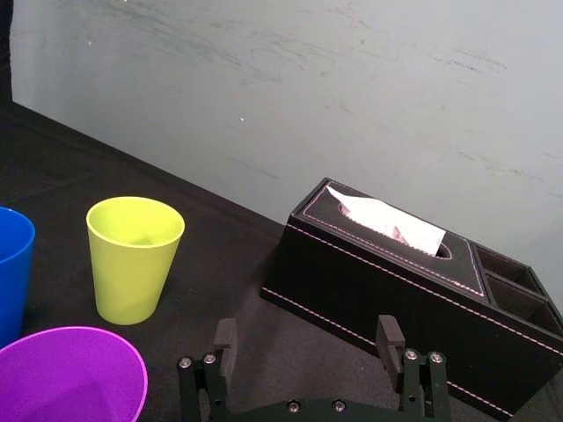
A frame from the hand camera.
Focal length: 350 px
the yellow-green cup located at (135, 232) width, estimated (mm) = 55
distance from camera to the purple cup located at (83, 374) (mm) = 167
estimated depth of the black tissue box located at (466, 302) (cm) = 26
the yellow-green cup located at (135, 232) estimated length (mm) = 94
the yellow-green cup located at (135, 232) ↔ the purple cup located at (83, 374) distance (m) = 0.13
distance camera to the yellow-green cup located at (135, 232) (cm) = 27
